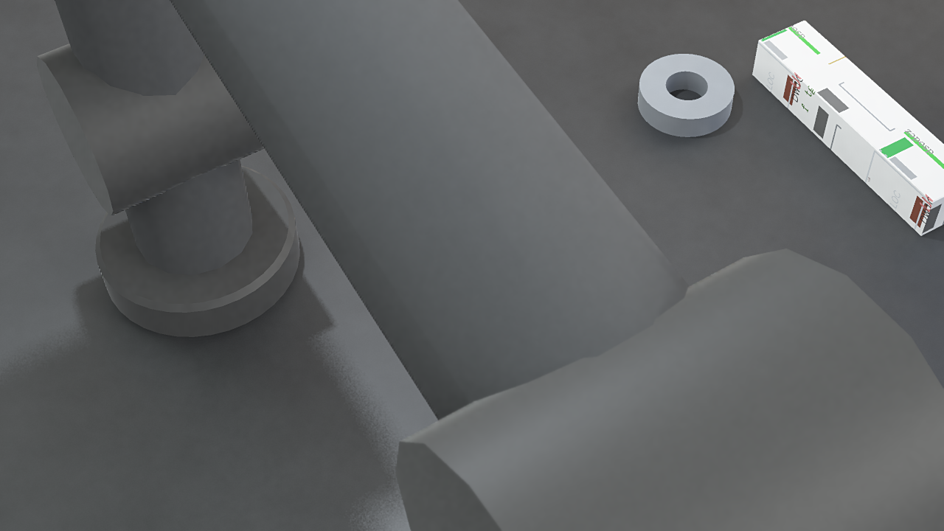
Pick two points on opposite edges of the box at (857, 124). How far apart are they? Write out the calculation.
True span ≈ 5.6 cm
Edges: (832, 151), (887, 94)
Apparent span = sqrt((887 - 832)^2 + (151 - 94)^2) = 79 px
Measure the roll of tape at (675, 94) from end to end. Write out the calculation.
True span ≈ 7.1 cm
Edges: (638, 90), (732, 100)
Apparent span = sqrt((732 - 638)^2 + (100 - 90)^2) = 95 px
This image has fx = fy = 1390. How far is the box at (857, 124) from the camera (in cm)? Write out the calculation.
Depth = focal length * true span / apparent span = 1390 * 5.6 / 79 = 98.5 cm
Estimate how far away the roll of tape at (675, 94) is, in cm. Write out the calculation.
Depth = focal length * true span / apparent span = 1390 * 7.1 / 95 = 103.9 cm
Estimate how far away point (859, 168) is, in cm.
101.3
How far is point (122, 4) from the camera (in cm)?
76.0
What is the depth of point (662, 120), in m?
1.043
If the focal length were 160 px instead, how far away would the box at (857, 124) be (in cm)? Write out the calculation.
Depth = focal length * true span / apparent span = 160 * 5.6 / 79 = 11.3 cm
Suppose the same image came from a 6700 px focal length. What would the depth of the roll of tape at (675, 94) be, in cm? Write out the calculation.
Depth = focal length * true span / apparent span = 6700 * 7.1 / 95 = 500.7 cm
